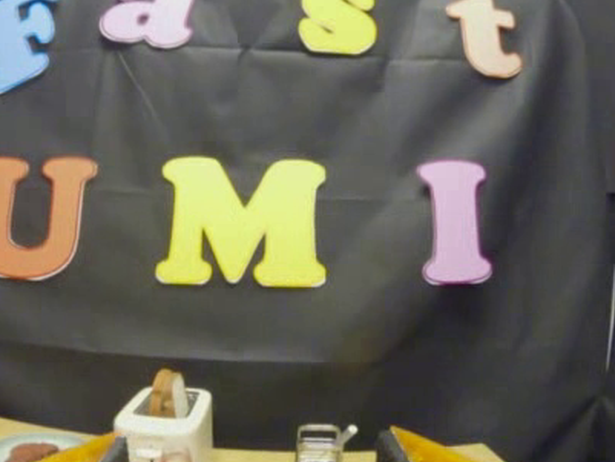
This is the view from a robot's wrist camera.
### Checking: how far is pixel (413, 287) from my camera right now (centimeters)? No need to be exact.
97 centimeters

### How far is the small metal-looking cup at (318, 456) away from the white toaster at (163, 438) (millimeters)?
248 millimeters

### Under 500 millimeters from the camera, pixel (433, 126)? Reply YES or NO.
NO

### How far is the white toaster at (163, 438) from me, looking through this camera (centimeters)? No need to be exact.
56 centimeters

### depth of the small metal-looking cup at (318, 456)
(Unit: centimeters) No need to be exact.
68 centimeters

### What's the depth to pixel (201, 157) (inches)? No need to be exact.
40 inches

